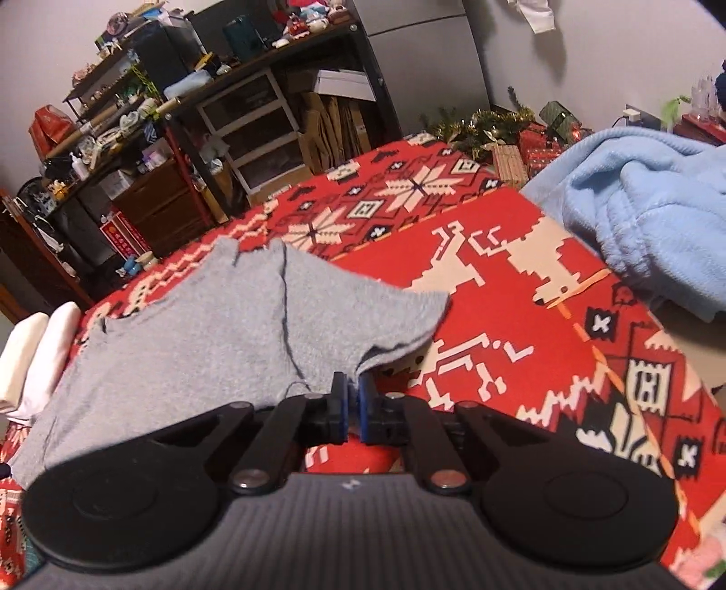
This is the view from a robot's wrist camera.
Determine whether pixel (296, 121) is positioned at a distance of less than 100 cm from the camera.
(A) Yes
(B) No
B
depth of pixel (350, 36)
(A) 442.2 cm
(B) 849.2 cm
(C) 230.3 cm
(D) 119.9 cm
D
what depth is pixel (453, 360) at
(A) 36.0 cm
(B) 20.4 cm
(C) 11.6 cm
B
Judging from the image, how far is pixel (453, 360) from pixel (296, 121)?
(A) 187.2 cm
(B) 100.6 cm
A
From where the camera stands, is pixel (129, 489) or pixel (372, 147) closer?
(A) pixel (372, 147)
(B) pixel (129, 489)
B
